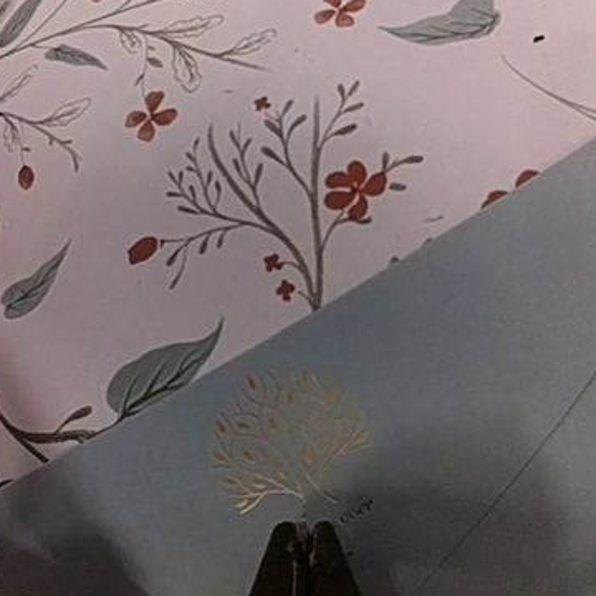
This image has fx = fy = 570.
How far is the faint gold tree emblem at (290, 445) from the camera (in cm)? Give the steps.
True size ≈ 2.3 cm
Edge pixels: (281, 381), (298, 498)
Size in pixels = √((298 - 281)² + (498 - 381)²) = 118 px
Distance = focal length × true size / size in pixels = 570 × 2.3 / 118 = 11.1 cm
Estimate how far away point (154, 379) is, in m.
0.12
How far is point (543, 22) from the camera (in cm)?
11.5
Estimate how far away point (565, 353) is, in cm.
9.3
